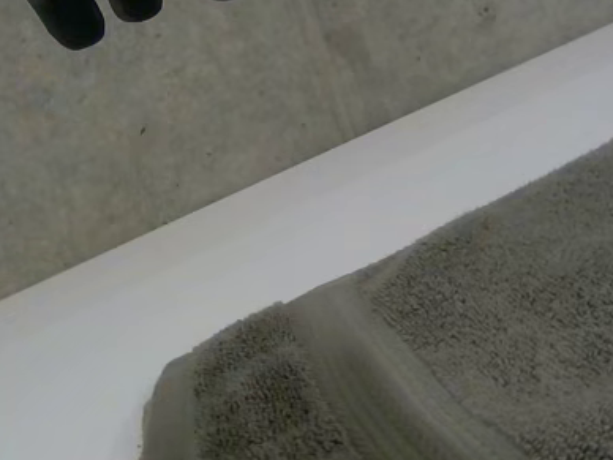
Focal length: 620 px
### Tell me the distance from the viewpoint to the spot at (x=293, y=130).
about 75 centimeters

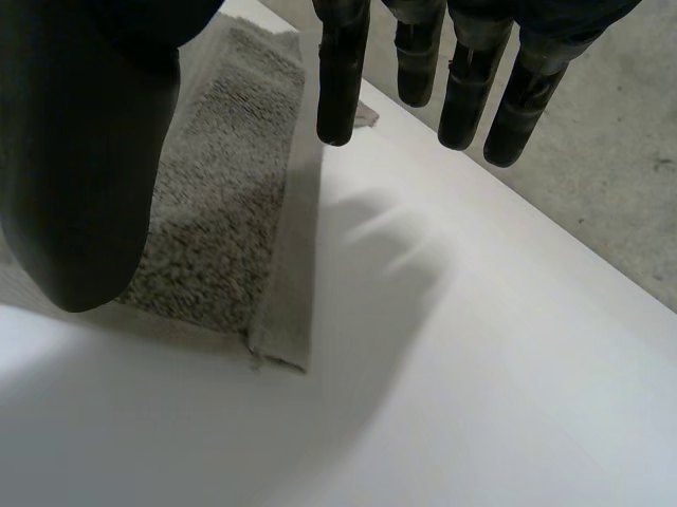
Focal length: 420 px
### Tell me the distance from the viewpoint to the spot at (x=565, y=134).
about 44 centimeters

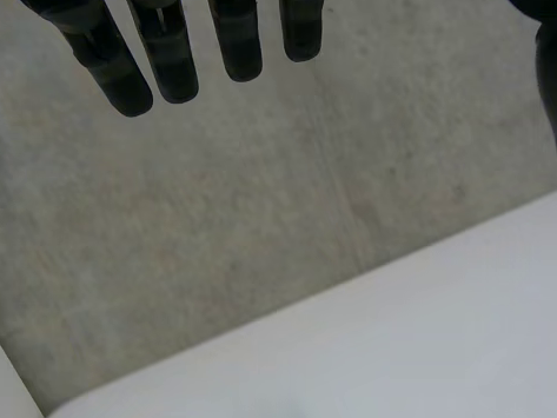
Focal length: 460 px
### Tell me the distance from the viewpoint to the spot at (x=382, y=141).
about 77 centimeters

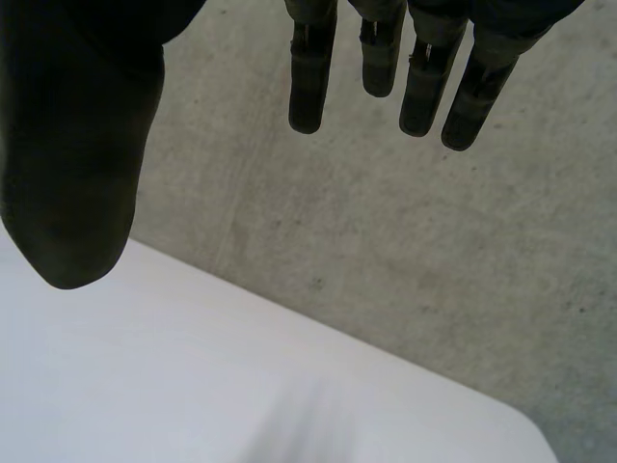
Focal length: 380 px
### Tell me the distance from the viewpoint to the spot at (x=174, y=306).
about 64 centimeters

